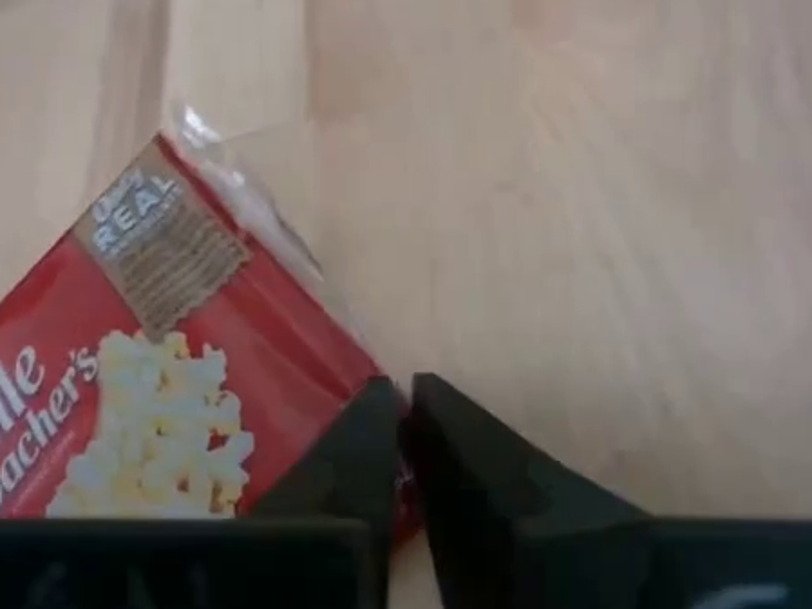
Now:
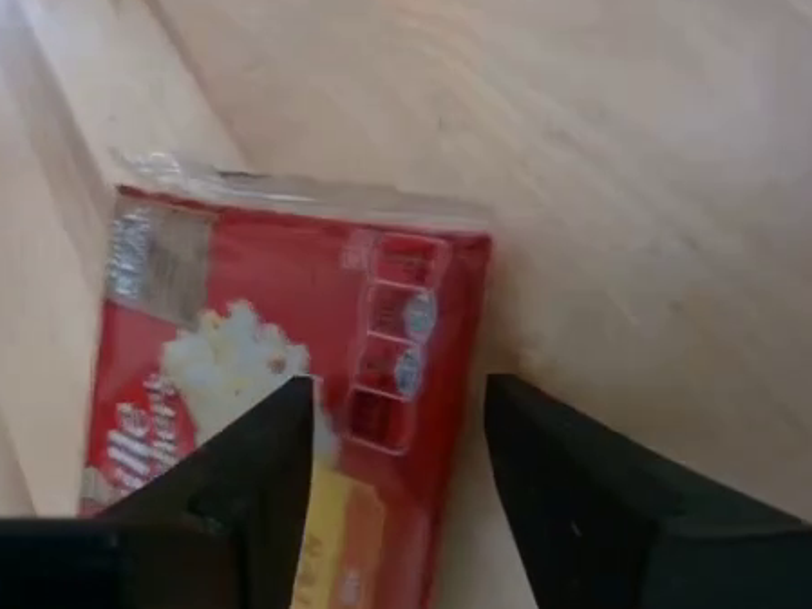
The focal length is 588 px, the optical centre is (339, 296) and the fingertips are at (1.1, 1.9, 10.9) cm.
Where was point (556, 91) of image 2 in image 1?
[625, 220]
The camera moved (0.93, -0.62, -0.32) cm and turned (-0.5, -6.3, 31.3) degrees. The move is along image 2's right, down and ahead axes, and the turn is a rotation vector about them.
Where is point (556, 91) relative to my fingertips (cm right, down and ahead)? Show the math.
Match in image 1: (625, 220)
Lens distortion: small
With the camera's turn undone = (625, 220) rotated by (0.5, 6.3, -31.3) degrees = (618, 47)
Disparity in x = 618 − 556 = 62 px
Pixels from centre = 618 − 339 = 279 px
Depth = (focal length × move right − pixels from centre × move ahead) ÷ disparity = (588 × 0.93 − 279 × (-0.32)) ÷ 62 = (546.84 − (-89.28)) ÷ 62 = 636.12 ÷ 62 = 10.3 cm
Right of the camera = (x − centre x) × depth ÷ focal length = (556 − 339) × 10.3 ÷ 588 = 3.8 cm
Down from the camera = (y − centre y) × depth ÷ focal length = (91 − 296) × 10.3 ÷ 588 = -3.6 cm
Offset = (right, down, depth) − fingertips = (3.8, -3.6, 10.3) − (1.1, 1.9, 10.9) = (2.7, -5.5, -0.6) cm
Between the fingers? no
